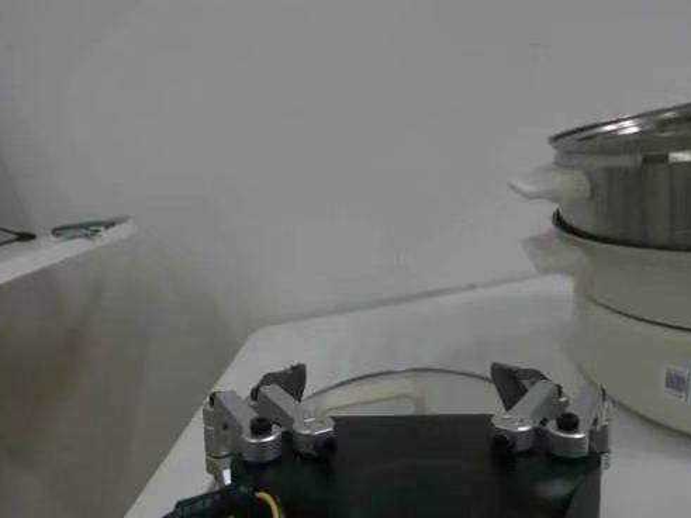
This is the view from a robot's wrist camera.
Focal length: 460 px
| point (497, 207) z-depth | 66.9 cm |
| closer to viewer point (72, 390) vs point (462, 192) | Point (462, 192) |
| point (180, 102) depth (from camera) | 67.4 cm |
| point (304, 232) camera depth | 70.7 cm |
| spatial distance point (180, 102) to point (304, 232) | 25.4 cm |
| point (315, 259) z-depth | 71.6 cm |
